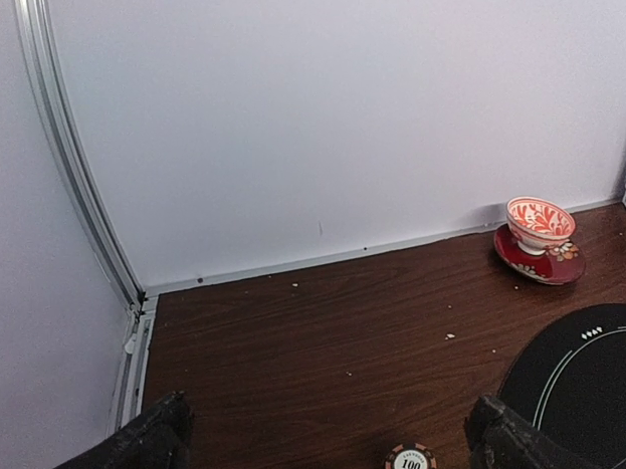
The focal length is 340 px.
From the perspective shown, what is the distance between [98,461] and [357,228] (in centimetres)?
47.4

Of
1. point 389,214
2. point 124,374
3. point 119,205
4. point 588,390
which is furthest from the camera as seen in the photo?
point 389,214

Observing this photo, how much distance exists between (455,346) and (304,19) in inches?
16.21

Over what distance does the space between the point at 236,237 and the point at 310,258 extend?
4.67 inches

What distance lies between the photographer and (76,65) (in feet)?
0.994

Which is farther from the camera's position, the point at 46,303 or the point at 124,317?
the point at 124,317

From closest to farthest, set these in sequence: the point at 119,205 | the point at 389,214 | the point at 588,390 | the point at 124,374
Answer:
the point at 588,390 < the point at 124,374 < the point at 119,205 < the point at 389,214

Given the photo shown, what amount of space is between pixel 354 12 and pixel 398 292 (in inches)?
14.00

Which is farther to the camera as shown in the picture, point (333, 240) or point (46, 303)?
point (333, 240)

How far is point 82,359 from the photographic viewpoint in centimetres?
30.1

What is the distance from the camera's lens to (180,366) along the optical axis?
1.165 ft

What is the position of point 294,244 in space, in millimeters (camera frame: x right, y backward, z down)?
(-27, -504, 15)

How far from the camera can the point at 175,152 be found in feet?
1.295

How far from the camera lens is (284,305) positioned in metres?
0.426

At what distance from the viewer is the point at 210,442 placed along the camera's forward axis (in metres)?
0.276

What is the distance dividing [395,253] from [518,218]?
0.220m

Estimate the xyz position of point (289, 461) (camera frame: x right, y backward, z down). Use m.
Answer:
(-0.023, -0.258, 0.204)

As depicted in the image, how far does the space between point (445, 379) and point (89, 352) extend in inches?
15.73

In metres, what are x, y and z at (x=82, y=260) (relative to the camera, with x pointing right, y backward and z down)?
(-0.294, -0.363, 0.031)

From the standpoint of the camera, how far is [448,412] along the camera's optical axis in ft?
0.919

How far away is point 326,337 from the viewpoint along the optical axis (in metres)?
0.377

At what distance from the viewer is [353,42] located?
0.361 meters
